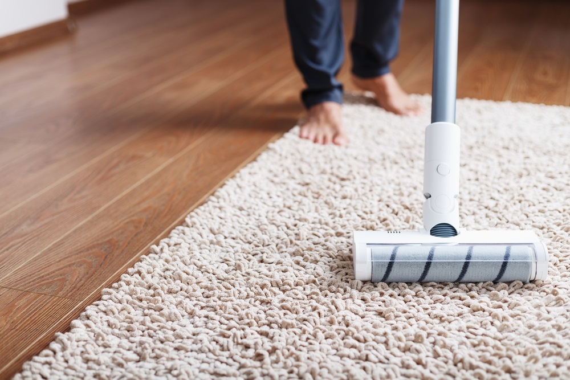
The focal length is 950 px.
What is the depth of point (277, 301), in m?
1.232
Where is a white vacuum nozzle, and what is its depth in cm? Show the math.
Position in the image: (448, 256)
Endpoints: (353, 256), (546, 256)
Apparent size = 546 − 353 = 193 px
Actual size ≈ 25.0 cm
Depth = focal length × actual size ÷ apparent size = 950 × 25.0 ÷ 193 = 123.1 cm
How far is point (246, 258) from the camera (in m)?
1.315
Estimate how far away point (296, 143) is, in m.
1.650
